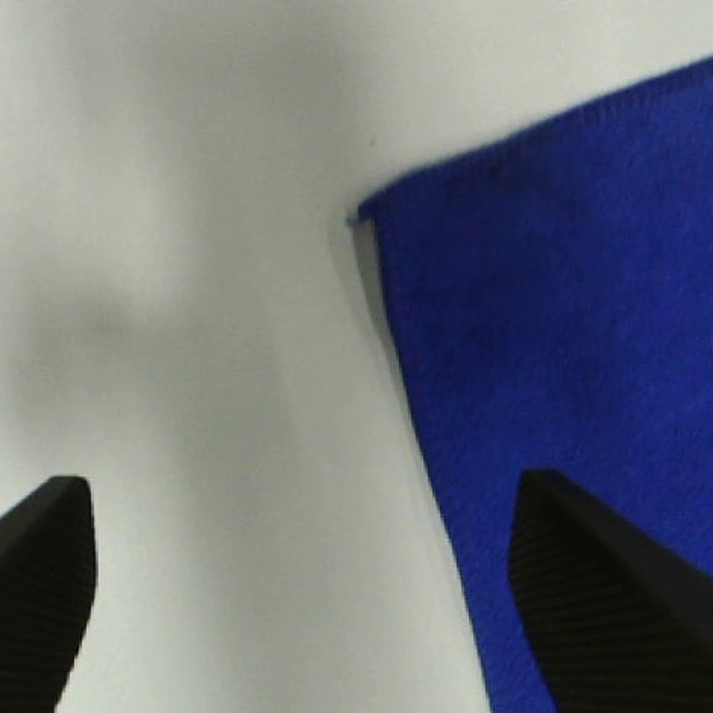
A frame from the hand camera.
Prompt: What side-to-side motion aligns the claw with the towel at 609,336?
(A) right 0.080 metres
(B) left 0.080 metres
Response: A

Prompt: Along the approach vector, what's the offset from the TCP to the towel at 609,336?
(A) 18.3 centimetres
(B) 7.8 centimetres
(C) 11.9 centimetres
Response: B

